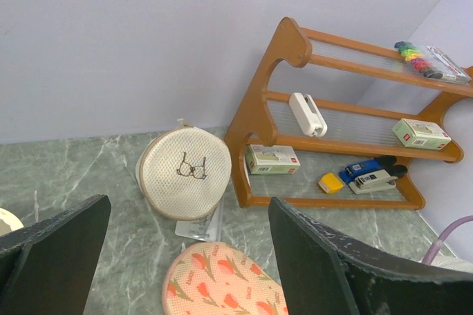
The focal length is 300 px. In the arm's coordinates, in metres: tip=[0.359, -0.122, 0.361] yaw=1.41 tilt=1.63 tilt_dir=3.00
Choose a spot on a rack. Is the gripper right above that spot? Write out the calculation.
Rack: at (303, 46)
Where the gripper would land: below the image
Error right in the image ≈ 0.167 m
Error up in the image ≈ 0.338 m
Image right, in the arm's axes = (cos(yaw), sin(yaw)) = (cos(1.41), sin(1.41)) = (0.160, 0.987)
Image up, in the arm's axes = (-sin(yaw), cos(yaw)) = (-0.987, 0.160)
Move = error right × image right + error up × image up = 0.167 × (0.160, 0.987) + 0.338 × (-0.987, 0.160) = (-0.307, 0.219) m
Target = tip + move = (0.359, -0.122) + (-0.307, 0.219) = (0.052, 0.097) m
Distance to move = √((-0.307)² + 0.219²) = 0.377 m
Lined up (within 0.02 m)? 0.377 ≥ 0.02, so no
